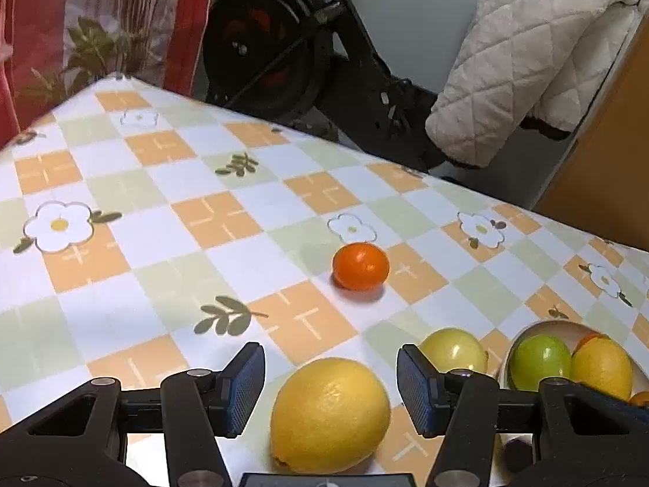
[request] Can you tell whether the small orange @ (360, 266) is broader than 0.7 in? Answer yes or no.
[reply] yes
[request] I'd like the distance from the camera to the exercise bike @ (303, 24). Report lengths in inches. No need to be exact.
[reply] 41 in
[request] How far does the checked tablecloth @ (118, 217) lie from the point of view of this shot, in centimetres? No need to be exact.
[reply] 30 cm
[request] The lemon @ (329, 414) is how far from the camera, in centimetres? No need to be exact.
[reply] 19 cm
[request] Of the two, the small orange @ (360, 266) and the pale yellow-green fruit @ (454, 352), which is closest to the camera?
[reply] the pale yellow-green fruit
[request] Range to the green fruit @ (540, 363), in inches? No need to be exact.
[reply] 10 in
